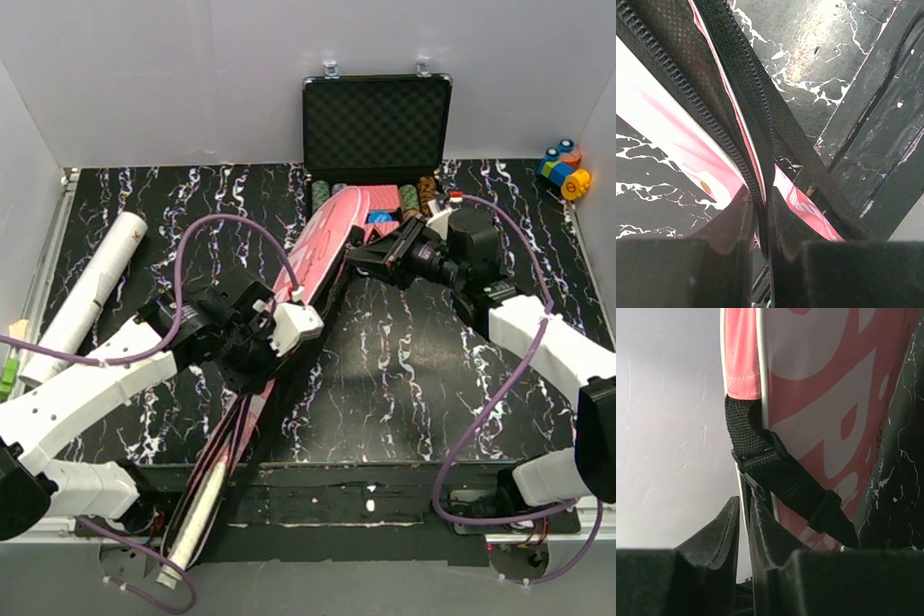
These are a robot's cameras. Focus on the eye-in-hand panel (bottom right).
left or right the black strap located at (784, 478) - right
